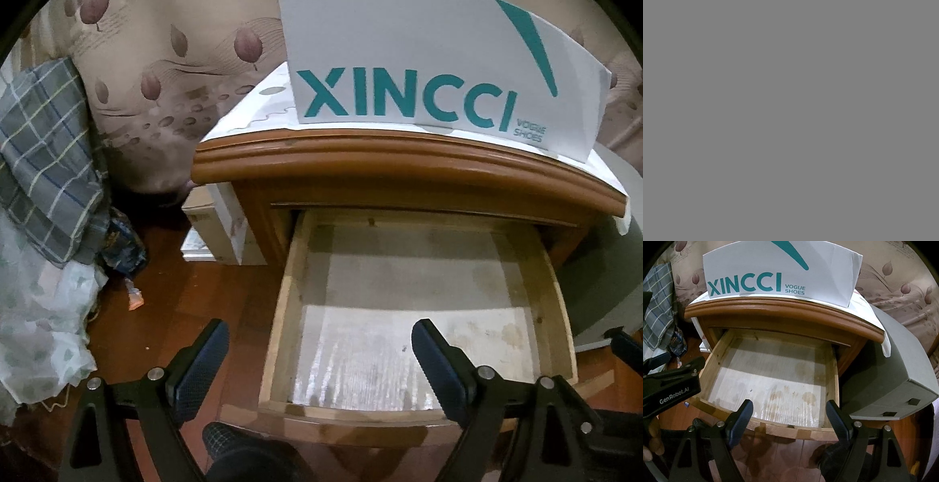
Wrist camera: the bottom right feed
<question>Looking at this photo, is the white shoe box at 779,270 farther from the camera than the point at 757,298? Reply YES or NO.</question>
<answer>NO</answer>
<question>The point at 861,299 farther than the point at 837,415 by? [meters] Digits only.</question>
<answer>0.160</answer>
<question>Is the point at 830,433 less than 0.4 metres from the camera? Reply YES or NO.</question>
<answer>YES</answer>
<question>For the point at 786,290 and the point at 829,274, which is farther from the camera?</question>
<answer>point at 786,290</answer>
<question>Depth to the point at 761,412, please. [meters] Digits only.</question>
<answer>0.275</answer>
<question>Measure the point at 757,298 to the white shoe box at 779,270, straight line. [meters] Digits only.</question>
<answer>0.060</answer>
